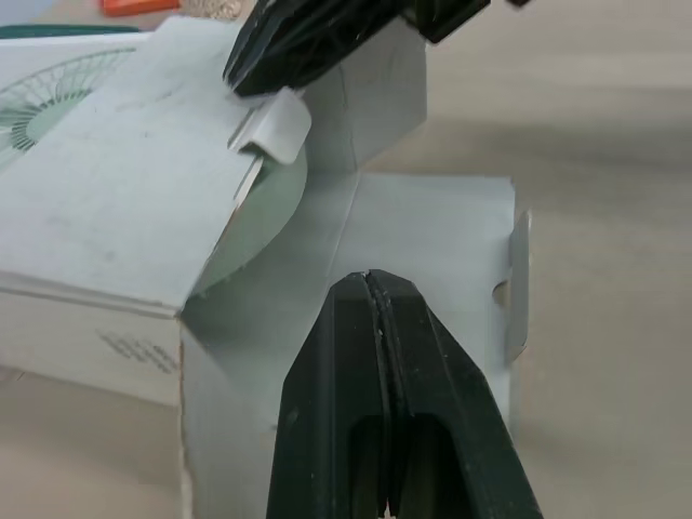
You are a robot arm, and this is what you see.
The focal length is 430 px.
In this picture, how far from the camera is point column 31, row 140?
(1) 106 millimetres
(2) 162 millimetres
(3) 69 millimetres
2
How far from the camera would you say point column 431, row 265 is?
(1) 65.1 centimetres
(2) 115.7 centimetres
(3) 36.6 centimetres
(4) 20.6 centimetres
4
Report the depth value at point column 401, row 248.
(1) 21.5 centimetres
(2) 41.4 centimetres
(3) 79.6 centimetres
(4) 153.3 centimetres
1
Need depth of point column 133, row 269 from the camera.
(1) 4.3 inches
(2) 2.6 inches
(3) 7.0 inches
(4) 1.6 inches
1
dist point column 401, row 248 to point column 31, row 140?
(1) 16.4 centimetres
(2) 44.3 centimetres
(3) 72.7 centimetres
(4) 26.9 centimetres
1
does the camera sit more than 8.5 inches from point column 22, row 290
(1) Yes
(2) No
2
